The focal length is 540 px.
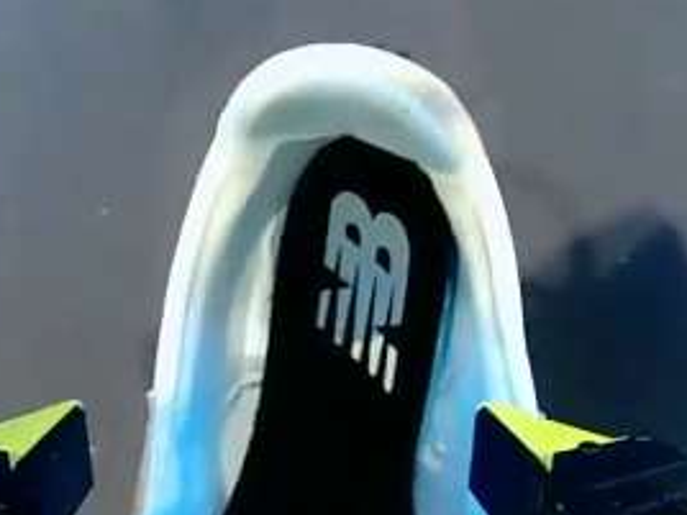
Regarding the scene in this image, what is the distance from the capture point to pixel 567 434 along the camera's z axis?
3.73 inches

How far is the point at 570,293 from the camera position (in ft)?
0.678

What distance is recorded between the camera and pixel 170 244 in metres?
0.215

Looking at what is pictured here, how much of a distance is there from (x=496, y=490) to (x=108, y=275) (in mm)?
179

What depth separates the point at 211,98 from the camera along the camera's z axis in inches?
8.48

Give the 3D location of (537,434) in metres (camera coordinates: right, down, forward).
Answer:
(0.037, 0.034, 0.096)

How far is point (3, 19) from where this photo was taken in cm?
22.2

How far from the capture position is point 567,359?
0.206 metres

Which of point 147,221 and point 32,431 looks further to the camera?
point 147,221

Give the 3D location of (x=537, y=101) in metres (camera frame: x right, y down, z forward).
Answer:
(0.082, -0.063, 0.209)

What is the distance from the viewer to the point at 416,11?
212 mm

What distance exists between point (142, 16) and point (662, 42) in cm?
24.3

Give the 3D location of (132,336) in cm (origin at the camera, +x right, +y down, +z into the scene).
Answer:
(-8.8, 3.5, 21.5)

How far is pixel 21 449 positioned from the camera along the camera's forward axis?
73mm

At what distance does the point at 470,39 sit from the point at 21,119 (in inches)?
8.27

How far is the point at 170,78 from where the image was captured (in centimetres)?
21.7

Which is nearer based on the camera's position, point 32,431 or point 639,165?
point 32,431

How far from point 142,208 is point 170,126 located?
0.121 ft

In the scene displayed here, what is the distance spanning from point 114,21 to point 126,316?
0.447 ft
